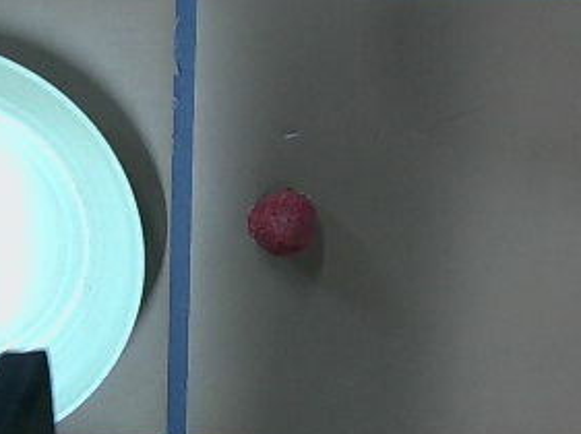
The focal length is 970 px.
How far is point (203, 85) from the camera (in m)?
0.45
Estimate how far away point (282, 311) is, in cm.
47.0
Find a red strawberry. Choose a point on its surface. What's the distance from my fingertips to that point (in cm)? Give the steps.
Where the fingertips would meet: pixel (340, 375), depth ≈ 15.9 cm
Red strawberry: pixel (284, 218), depth ≈ 43.6 cm
Forward = object depth - fingertip depth = 43.6 - 15.9 = 27.7 cm
Right of the fingertips ≈ -0.5 cm
Down from the fingertips ≈ -0.4 cm
Distance = sqrt(forward^2 + right^2 + down^2) = sqrt(27.7^2 + (-0.5)^2 + (-0.4)^2) = 27.7 cm
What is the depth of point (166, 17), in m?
0.44
